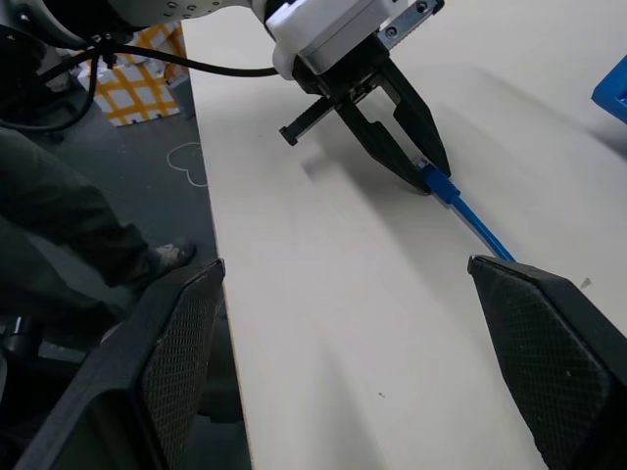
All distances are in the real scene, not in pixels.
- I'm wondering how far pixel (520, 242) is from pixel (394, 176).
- My estimate is 0.083 m.
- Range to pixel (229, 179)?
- Roughly 0.278 m.
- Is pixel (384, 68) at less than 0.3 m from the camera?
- yes
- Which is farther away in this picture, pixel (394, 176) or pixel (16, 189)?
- Pixel (16, 189) is the more distant one.
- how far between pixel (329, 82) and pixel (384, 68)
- It's about 0.033 m.
